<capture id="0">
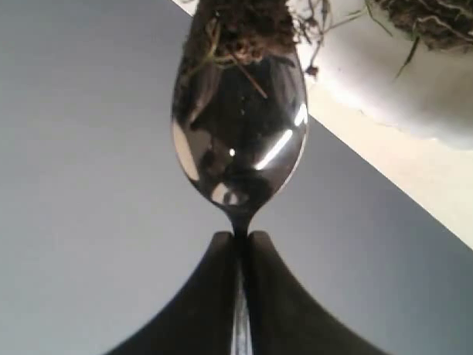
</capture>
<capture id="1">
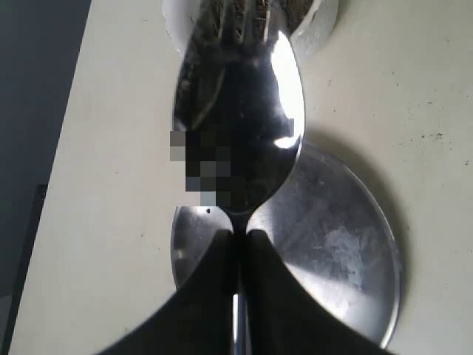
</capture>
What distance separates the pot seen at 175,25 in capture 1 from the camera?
25.7 cm.

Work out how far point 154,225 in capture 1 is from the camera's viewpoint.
37.9 cm.

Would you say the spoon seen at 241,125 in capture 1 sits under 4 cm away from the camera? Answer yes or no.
No.

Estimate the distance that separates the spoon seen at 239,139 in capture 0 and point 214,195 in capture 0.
1.8 cm.

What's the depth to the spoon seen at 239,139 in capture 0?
10.3 cm.

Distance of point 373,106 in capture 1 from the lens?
26.5 cm.

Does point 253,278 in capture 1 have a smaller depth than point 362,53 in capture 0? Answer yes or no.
Yes.

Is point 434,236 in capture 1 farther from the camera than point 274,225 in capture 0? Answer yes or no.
No.

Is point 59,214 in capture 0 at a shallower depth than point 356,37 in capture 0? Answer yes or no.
No.

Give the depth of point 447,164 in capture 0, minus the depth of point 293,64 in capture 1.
19.9 cm.

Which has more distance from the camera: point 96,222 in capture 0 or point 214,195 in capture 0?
Point 96,222 in capture 0.

